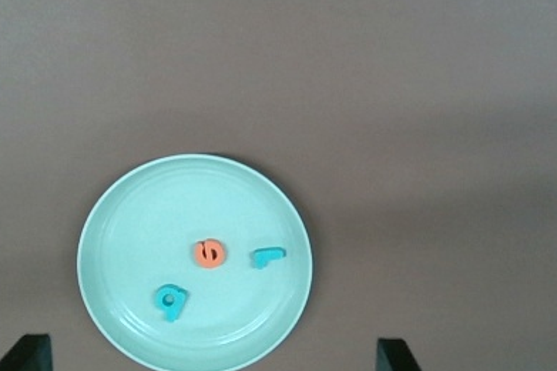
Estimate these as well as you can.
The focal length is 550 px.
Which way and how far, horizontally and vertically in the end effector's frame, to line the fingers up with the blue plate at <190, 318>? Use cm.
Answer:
left: 4.5, down: 13.0
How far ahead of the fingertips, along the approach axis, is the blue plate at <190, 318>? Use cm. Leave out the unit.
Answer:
31.8
